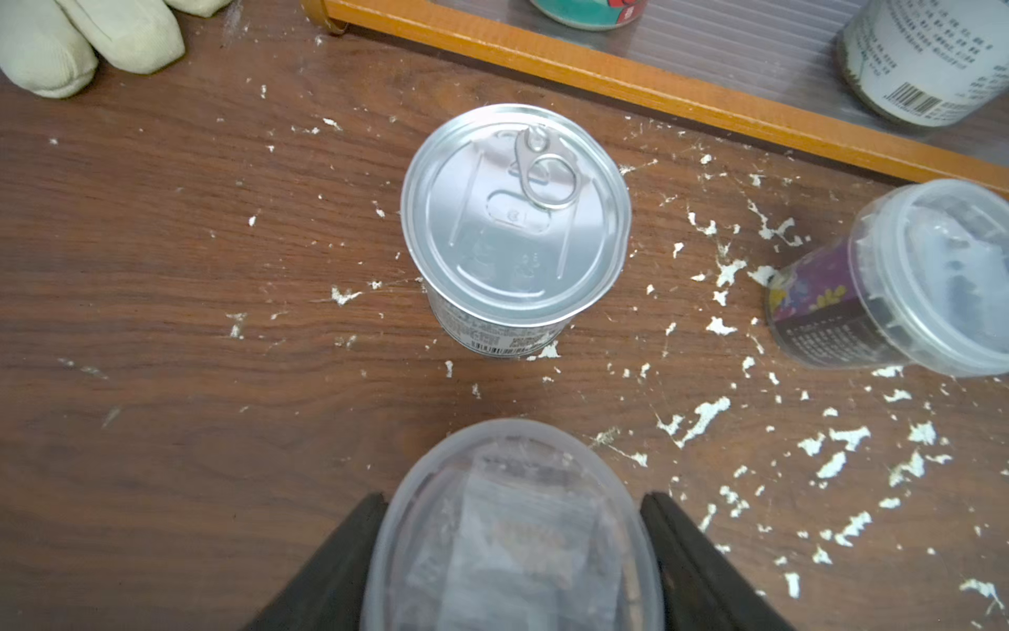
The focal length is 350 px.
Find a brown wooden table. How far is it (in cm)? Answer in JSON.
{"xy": [163, 272], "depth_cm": 15.7}
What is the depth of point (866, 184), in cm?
21.6
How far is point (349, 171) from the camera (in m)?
0.18
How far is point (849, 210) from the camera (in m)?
0.21
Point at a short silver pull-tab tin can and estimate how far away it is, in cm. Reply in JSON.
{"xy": [514, 217], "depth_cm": 11.5}
